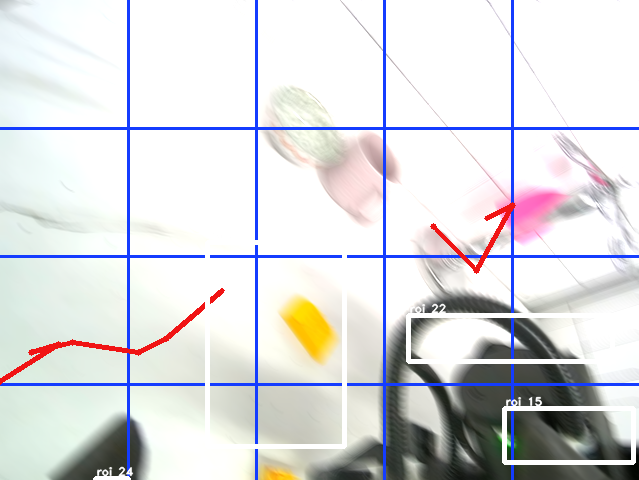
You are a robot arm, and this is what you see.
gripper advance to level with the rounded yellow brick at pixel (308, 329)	9.6 inches
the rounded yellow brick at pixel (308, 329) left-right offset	1.0 inches left
